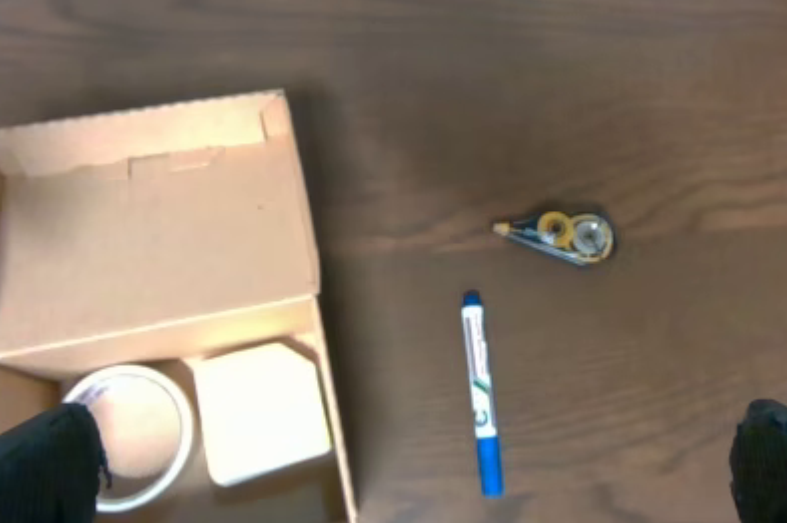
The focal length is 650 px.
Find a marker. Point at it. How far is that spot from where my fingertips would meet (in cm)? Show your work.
Where the fingertips would meet: pixel (410, 454), depth ≈ 9.5 cm
Marker: pixel (472, 308), depth ≈ 48.1 cm
Ahead = object depth − fingertip depth = 48.1 − 9.5 = 38.6 cm
Right of the fingertips ≈ 4.5 cm
Down from the fingertips ≈ 3.3 cm
Distance = √(ahead² + right² + down²) = √(38.6² + 4.5² + 3.3²) = 39.0 cm
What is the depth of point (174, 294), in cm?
38.7
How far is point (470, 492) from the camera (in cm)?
45.0
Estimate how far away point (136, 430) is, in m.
0.443
